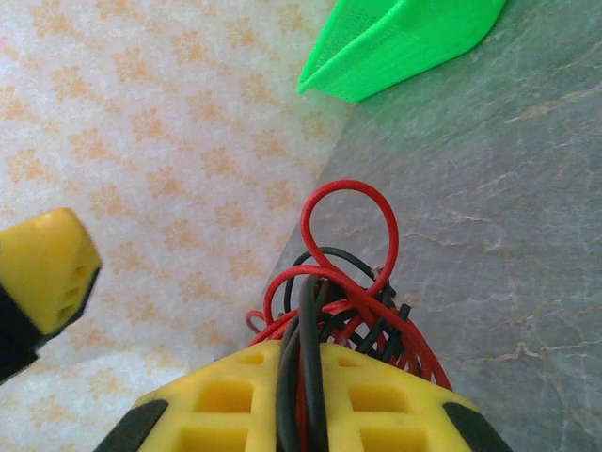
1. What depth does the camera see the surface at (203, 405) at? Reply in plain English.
The surface at (203, 405) sits about 7 cm away.
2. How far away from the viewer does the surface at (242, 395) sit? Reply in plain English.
7 cm or so.
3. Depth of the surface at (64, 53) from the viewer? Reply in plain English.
I'd say 55 cm.
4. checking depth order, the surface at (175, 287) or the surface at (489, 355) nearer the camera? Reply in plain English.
That's the surface at (489, 355).
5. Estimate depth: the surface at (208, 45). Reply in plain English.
Roughly 61 cm from the viewpoint.
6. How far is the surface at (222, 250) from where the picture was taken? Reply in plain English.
Its depth is about 66 cm.
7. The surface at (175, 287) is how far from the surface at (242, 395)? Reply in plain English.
Just about 61 cm.
